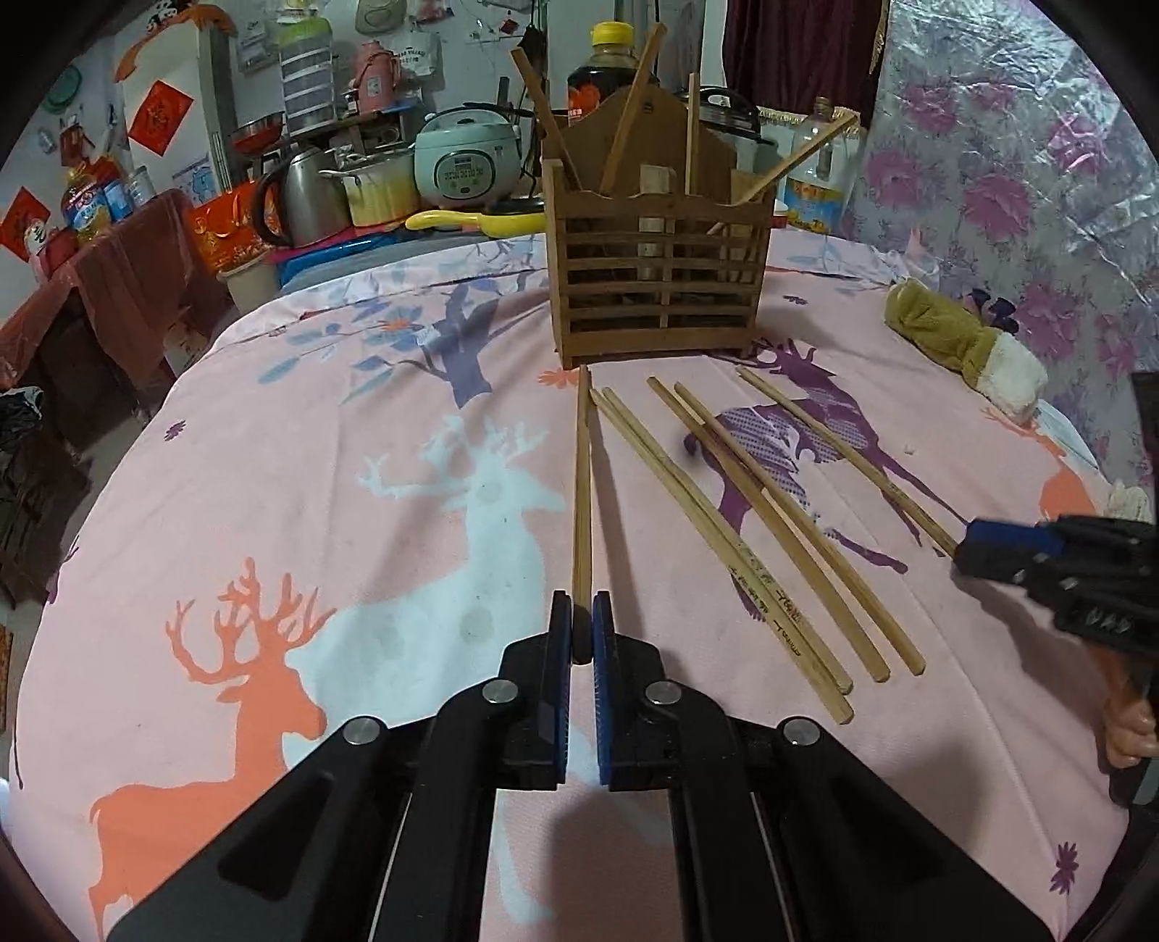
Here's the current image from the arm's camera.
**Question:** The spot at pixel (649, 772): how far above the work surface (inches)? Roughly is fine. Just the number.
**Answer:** 3

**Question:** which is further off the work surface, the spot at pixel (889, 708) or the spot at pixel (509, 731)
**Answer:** spot at pixel (509, 731)

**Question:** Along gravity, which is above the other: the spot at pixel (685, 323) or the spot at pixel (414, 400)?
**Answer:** spot at pixel (685, 323)

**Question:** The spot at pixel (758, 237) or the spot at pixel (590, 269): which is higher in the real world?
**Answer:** spot at pixel (758, 237)

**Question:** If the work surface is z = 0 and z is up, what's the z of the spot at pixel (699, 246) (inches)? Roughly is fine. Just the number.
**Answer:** 3

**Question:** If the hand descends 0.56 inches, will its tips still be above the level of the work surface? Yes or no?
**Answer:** Yes

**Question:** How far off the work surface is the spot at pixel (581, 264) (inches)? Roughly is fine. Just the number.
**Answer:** 3

